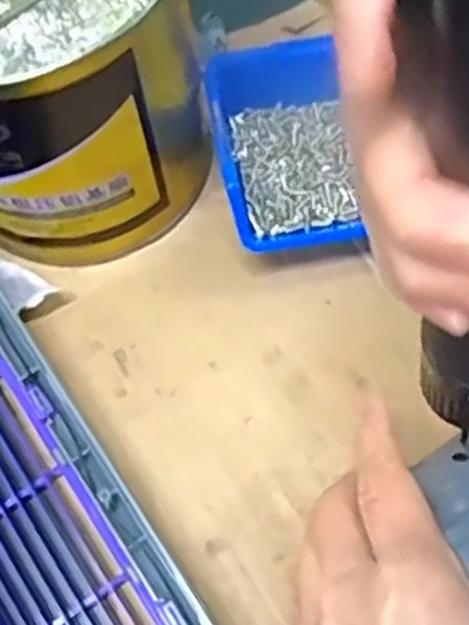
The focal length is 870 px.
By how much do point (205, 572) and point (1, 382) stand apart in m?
0.112

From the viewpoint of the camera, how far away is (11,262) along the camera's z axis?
0.376 meters

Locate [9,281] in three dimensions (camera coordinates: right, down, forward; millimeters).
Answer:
(-96, -13, 370)

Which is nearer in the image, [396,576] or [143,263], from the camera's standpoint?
[396,576]

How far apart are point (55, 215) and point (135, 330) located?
2.35 inches

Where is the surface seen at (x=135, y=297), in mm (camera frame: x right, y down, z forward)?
(-43, -6, 376)

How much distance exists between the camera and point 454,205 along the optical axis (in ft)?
0.560

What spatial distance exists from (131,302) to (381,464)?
0.473 ft

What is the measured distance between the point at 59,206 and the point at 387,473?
0.529 ft

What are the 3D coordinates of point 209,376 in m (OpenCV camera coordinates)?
(-0.011, 0.027, 0.361)

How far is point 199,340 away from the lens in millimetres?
368

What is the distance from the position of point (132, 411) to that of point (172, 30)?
0.150 meters

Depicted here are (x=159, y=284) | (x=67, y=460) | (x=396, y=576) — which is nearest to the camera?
(x=396, y=576)

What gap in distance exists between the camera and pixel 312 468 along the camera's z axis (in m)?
0.347

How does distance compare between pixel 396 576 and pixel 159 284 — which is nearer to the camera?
pixel 396 576

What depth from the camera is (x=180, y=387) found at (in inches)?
14.14

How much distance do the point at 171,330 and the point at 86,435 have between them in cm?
6.4

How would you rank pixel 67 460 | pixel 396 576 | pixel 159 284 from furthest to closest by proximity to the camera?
pixel 159 284, pixel 67 460, pixel 396 576

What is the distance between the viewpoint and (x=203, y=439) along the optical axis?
0.351m

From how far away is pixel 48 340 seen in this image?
36.7 cm

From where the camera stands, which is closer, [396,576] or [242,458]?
[396,576]

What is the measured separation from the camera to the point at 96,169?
330 mm

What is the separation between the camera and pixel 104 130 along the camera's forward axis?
31.8 centimetres
